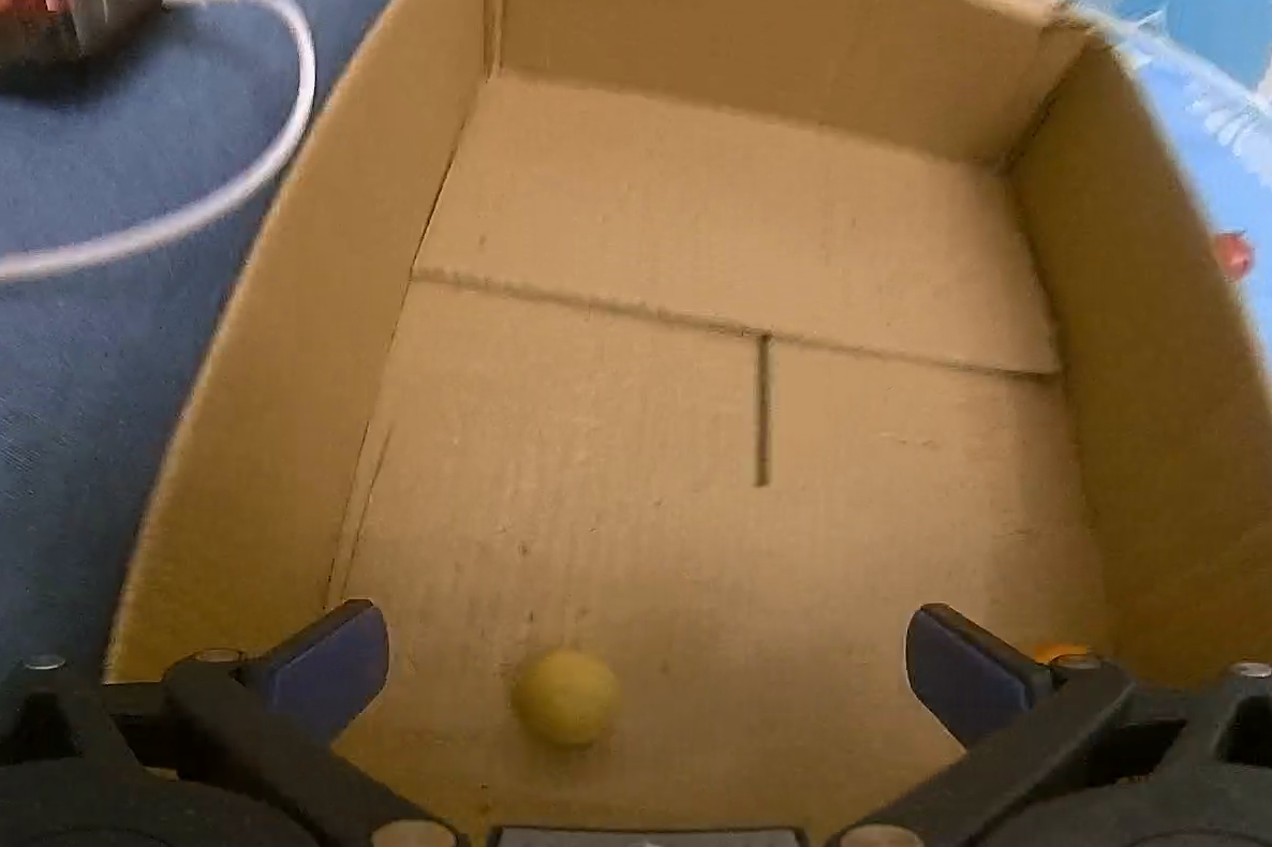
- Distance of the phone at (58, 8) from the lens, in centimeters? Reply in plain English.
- Looking through the camera, the phone at (58, 8) is about 14.2 centimeters away.
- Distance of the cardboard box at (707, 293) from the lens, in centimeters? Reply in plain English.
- Looking through the camera, the cardboard box at (707, 293) is about 29.9 centimeters away.
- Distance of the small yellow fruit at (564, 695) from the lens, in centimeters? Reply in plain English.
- Looking through the camera, the small yellow fruit at (564, 695) is about 20.7 centimeters away.
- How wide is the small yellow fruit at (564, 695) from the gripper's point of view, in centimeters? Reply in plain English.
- The real width of the small yellow fruit at (564, 695) is roughly 2.8 centimeters.
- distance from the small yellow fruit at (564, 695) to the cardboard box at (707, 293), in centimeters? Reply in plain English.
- Going straight from the small yellow fruit at (564, 695) to the cardboard box at (707, 293) covers 15.9 centimeters.
